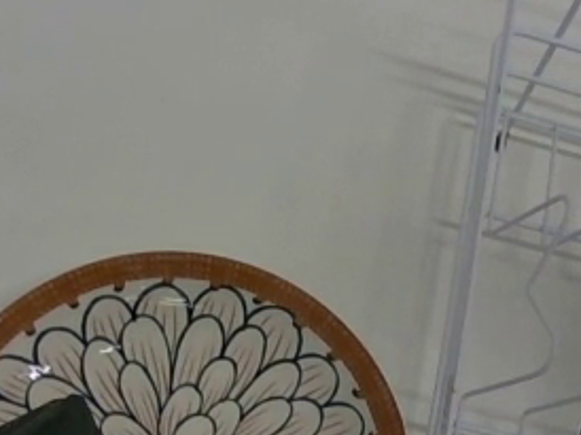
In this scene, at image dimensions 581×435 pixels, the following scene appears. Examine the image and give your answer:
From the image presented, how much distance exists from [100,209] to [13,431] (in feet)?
0.992

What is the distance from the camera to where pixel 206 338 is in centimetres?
38.7

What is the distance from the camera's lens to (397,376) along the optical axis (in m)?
0.402

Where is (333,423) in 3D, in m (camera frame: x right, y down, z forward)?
(0.020, 0.095, 0.375)

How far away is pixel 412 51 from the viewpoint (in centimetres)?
48.2

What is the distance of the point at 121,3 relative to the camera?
47.1 centimetres

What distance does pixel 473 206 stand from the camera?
1.453 feet

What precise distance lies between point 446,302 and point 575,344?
0.073 meters

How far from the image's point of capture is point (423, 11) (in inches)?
19.47

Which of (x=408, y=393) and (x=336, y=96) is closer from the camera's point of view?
(x=408, y=393)

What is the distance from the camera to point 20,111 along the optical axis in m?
0.438

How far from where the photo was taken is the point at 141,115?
44.5cm

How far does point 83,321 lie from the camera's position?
37.5 cm

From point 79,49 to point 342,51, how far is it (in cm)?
14.0

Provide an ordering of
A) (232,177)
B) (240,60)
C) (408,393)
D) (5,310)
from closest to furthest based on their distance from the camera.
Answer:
(5,310), (408,393), (232,177), (240,60)

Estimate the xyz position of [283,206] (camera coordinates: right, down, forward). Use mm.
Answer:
(-3, -5, 433)

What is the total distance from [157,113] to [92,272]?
4.29 inches

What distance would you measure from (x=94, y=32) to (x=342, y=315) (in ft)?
0.653

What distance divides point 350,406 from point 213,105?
17.8 centimetres

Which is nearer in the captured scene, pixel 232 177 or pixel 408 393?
pixel 408 393

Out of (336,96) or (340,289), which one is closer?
(340,289)

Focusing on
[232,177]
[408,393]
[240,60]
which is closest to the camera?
[408,393]

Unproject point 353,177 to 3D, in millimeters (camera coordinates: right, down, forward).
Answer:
(34, -21, 445)
